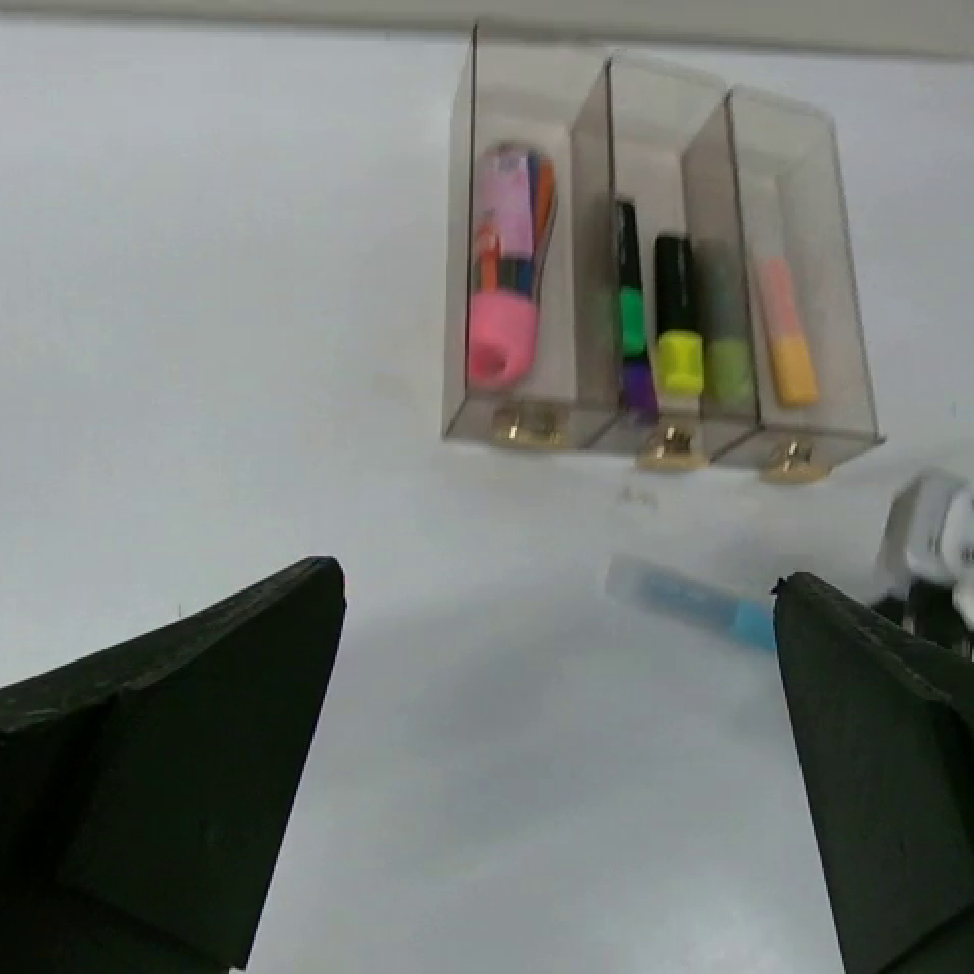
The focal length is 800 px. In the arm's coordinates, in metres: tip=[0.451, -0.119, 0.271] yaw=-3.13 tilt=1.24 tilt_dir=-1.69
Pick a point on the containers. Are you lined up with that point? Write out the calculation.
Containers: at (589, 244)
Going straight down, the gripper lands at: (382, 693)
Offset right in the picture: about 0.091 m
Offset up in the picture: about 0.256 m
Picture right, in the arm's axes = (cos(yaw), sin(yaw)) = (cos(-3.13), sin(-3.13)) = (-1.000, -0.012)
Picture up, in the arm's axes = (-sin(yaw), cos(yaw)) = (0.012, -1.000)
Move = offset right * picture right + offset up * picture up = 0.091 * (-1.000, -0.012) + 0.256 * (0.012, -1.000) = (-0.088, -0.257) m
New position = tip + move = (0.451, -0.119) + (-0.088, -0.257) = (0.363, -0.376) m
Distance to move = sqrt((-0.088)^2 + (-0.257)^2) = 0.272 m
Lined up (within 0.02 m)? 0.272 >= 0.02, so no
